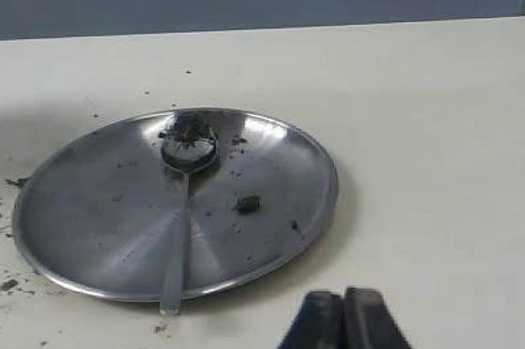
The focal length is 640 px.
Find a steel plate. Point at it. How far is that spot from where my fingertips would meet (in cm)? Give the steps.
Where the fingertips would meet: pixel (343, 336), depth ≈ 12.0 cm
Steel plate: pixel (72, 218), depth ≈ 41.2 cm
Forward = object depth - fingertip depth = 41.2 - 12.0 = 29.2 cm
Right of the fingertips ≈ -17.3 cm
Down from the fingertips ≈ 0.2 cm
Total distance = sqrt(forward^2 + right^2 + down^2) = sqrt(29.2^2 + (-17.3)^2 + 0.2^2) = 33.9 cm
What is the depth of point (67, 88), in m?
0.574
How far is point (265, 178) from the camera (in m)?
0.452
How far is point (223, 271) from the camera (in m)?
0.377
